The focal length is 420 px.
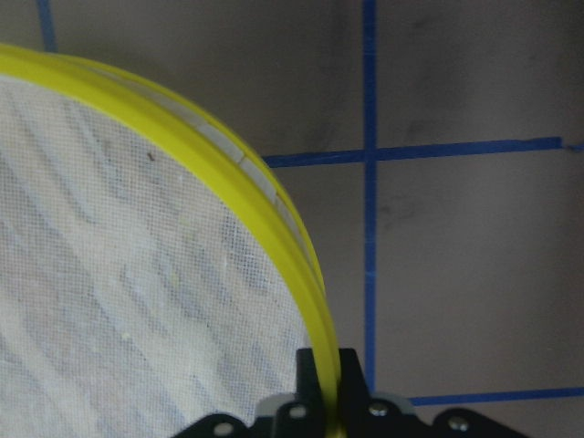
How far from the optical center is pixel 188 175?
13.8 cm

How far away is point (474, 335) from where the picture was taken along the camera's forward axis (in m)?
0.38

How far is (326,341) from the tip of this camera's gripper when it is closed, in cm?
4.0

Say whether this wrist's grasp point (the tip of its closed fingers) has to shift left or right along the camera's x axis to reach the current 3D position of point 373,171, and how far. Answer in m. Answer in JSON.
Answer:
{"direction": "right", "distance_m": 0.053}

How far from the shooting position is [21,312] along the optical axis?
0.17 m

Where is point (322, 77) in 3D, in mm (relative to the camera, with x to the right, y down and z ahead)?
(22, -108, 324)

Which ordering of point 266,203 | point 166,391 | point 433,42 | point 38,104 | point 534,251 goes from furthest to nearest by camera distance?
point 534,251
point 433,42
point 166,391
point 38,104
point 266,203

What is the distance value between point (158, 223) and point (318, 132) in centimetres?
20.9

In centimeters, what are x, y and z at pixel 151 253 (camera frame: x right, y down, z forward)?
(-5.2, 1.3, 15.6)

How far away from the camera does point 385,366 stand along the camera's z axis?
1.289 ft

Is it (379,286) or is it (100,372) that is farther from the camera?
(379,286)

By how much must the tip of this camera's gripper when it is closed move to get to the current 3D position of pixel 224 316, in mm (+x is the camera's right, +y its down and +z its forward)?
(-38, -21, -2)

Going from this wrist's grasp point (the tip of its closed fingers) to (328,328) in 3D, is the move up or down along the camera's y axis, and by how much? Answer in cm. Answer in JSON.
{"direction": "up", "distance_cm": 2.6}

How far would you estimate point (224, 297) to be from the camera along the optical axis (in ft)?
0.51

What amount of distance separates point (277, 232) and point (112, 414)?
12.8 centimetres

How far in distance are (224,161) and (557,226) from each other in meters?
0.35

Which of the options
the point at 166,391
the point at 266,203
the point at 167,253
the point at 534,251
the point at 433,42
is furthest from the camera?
the point at 534,251

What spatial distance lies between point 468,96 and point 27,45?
1.109 ft

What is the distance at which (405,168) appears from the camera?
1.123 ft

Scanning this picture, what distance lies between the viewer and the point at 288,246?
0.11 metres

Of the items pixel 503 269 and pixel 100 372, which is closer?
pixel 100 372

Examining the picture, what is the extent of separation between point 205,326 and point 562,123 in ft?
1.05

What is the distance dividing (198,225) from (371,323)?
272 millimetres

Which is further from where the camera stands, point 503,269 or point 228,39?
point 503,269

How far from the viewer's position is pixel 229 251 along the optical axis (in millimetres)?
146

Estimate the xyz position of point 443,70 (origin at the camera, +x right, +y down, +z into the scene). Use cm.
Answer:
(11.4, -11.3, 32.2)

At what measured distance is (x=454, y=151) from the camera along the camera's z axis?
33.8 centimetres
